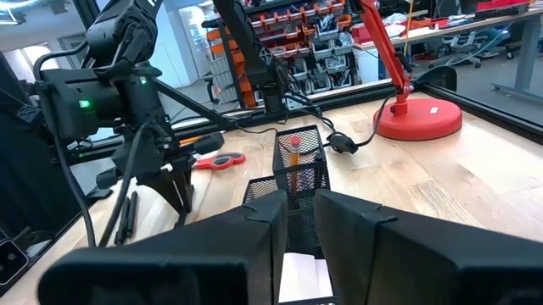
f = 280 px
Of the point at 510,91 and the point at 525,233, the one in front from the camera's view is the point at 525,233.
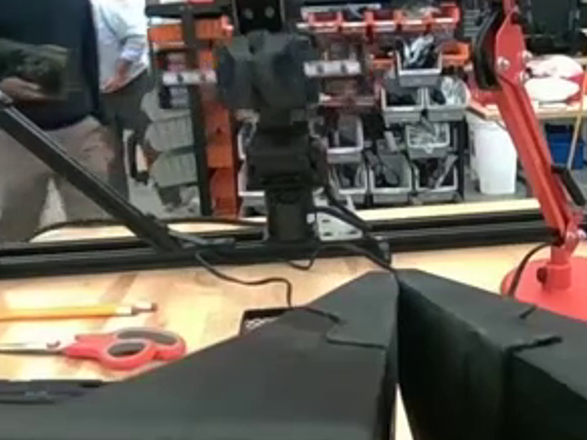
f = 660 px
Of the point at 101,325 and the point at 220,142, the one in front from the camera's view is the point at 101,325.
